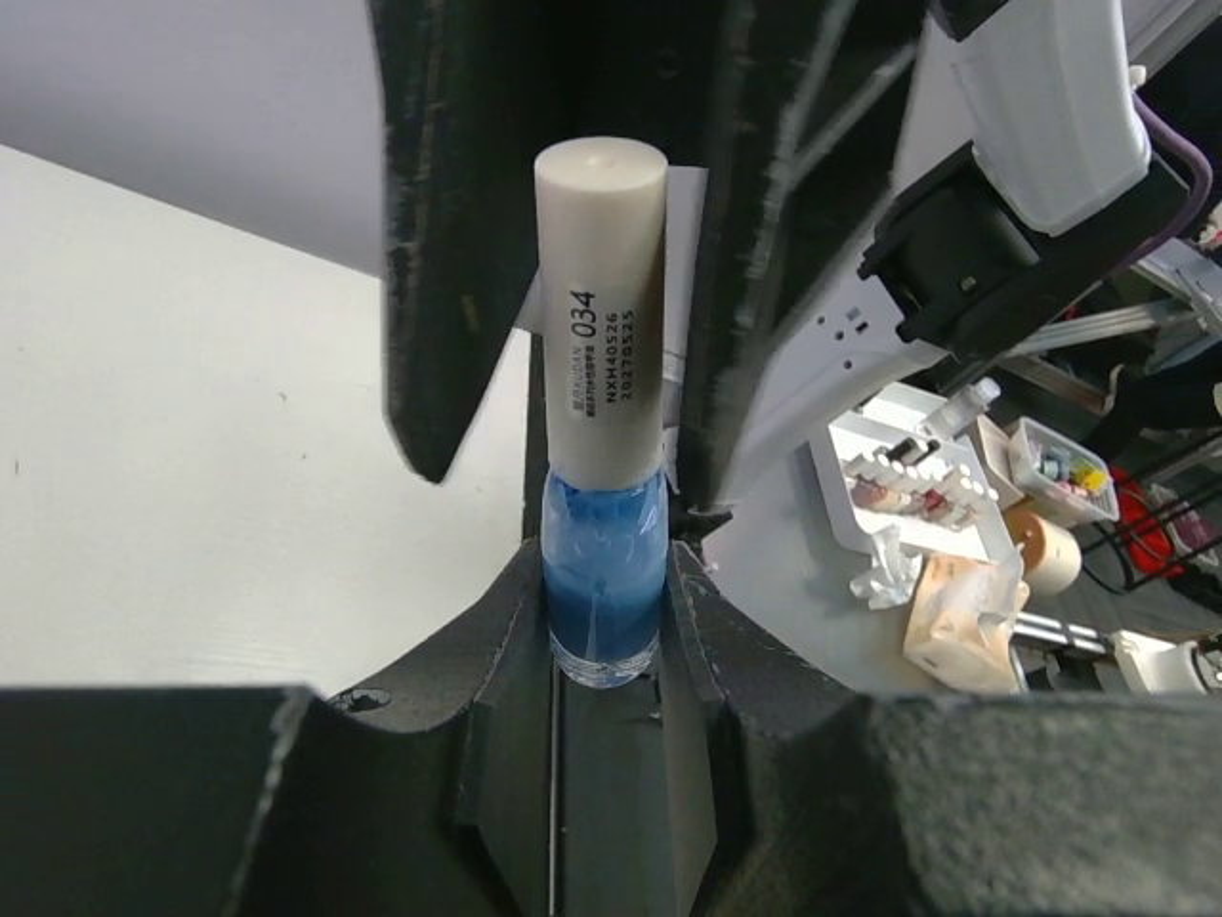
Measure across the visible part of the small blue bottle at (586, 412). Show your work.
Physical size ≈ 1.5 cm
Opposite edges: (546, 412), (659, 412)
Size in the image = 659 - 546 = 113 px
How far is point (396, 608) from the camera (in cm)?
54.3
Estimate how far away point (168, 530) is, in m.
0.493
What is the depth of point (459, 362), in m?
0.094
